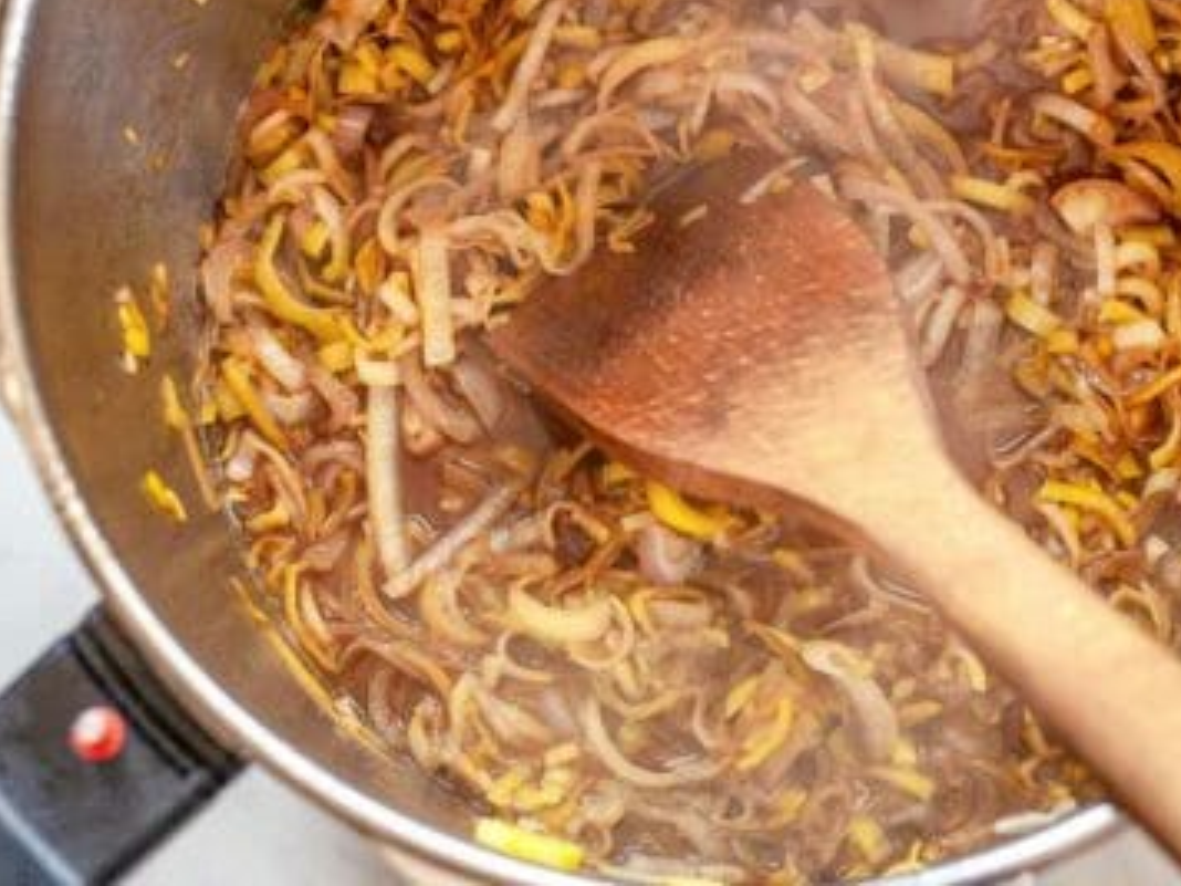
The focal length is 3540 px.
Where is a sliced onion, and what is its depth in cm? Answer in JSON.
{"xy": [386, 479], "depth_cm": 69.1}
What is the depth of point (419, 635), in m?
0.685
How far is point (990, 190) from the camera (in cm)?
70.4
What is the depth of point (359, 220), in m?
0.703
